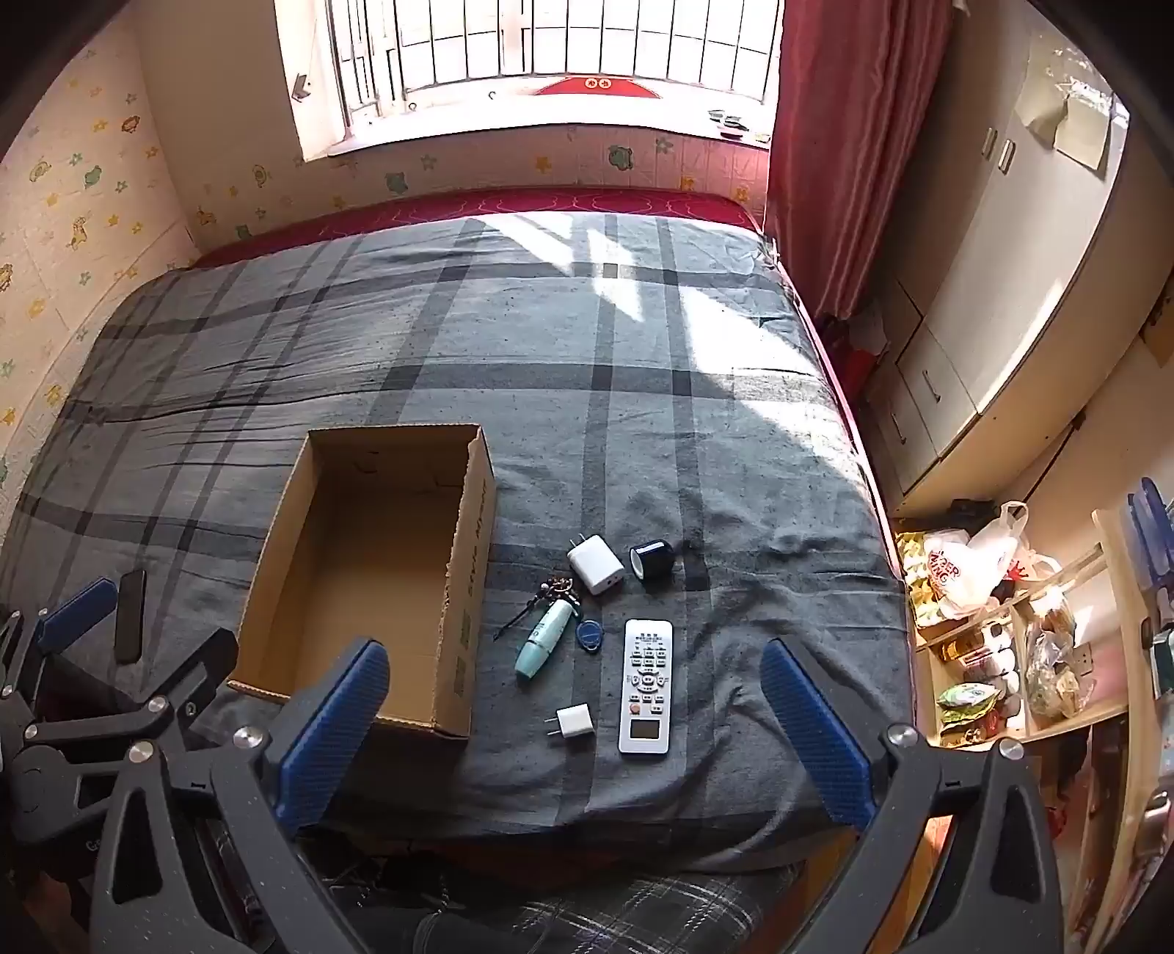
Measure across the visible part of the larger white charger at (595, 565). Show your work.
Physical span ≈ 6.2 cm
Edge pixels: (577, 540), (611, 586)
Span in pixels = √((611 - 577)² + (586 - 540)²) = 57 px
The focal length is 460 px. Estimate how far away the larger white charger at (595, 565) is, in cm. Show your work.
Depth = focal length × physical span / span in pixels = 460 × 6.2 / 57 = 50.0 cm
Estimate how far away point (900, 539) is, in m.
1.120
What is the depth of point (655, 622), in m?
0.445
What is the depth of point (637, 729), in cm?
39.3
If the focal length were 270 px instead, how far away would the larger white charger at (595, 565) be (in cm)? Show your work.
Depth = focal length × physical span / span in pixels = 270 × 6.2 / 57 = 29.4 cm
